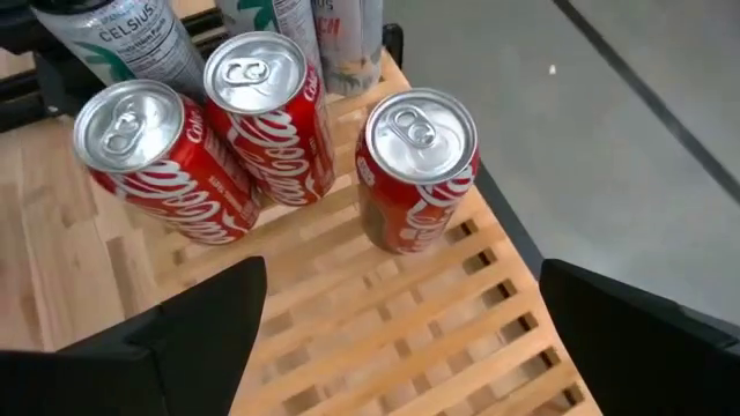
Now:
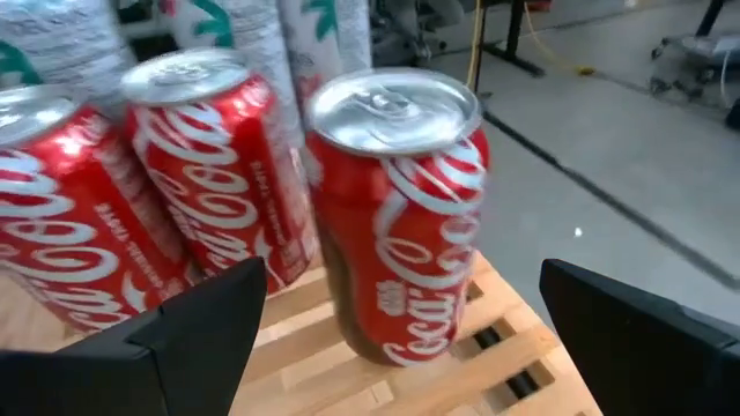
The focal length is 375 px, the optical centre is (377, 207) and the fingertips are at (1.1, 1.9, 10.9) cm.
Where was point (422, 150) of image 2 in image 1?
[440, 179]
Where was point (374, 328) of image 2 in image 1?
[391, 241]
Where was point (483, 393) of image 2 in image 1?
[460, 262]
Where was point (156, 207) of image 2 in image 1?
[233, 161]
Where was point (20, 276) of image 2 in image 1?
[164, 220]
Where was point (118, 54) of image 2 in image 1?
[174, 30]
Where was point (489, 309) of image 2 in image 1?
[463, 213]
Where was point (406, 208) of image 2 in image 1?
[426, 206]
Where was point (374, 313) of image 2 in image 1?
[395, 237]
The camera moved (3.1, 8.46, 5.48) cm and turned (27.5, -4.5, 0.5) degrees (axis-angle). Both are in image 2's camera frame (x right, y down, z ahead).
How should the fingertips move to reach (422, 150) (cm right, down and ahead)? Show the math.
In image 1: (440, 179)
Lens distortion: small
Without the rotation = (440, 179) rotated by (-27.5, 4.5, -0.5) degrees = (479, 368)
Shift in y = 368 - 150 = 218 px
Pixels from centre = 368 - 207 = 161 px
Depth = (focal length * move down - pixels from centre * move ahead) / shift = (375 * 8.46 - 161 * 5.48) / 218 = (3172.5 - 882.28) / 218 = 2290.22 / 218 = 10.5 cm
Right of the camera = (x - centre x) * depth / focal length = (422 - 377) * 10.5 / 375 = 1.3 cm
Down from the camera = (y - centre y) * depth / focal length = (150 - 207) * 10.5 / 375 = -1.6 cm
Offset = (right, down, depth) - fingertips = (1.3, -1.6, 10.5) - (1.1, 1.9, 10.9) = (0.2, -3.5, -0.4) cm
Between the fingers? no
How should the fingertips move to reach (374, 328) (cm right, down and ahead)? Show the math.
In image 1: (391, 241)
Lens distortion: small
Without the rotation = (391, 241) rotated by (-27.5, 4.5, -0.5) degrees = (428, 448)
Shift in y = 448 - 328 = 120 px
Pixels from centre = 448 - 207 = 241 px
Depth = (focal length * move down - pixels from centre * move ahead) / shift = (375 * 8.46 - 241 * 5.48) / 120 = (3172.5 - 1320.68) / 120 = 1851.82 / 120 = 15.4 cm
Right of the camera = (x - centre x) * depth / focal length = (374 - 377) * 15.4 / 375 = -0.1 cm
Down from the camera = (y - centre y) * depth / focal length = (328 - 207) * 15.4 / 375 = 5.0 cm
Offset = (right, down, depth) - fingertips = (-0.1, 5.0, 15.4) - (1.1, 1.9, 10.9) = (-1.2, 3.1, 4.5) cm
Between the fingers? no
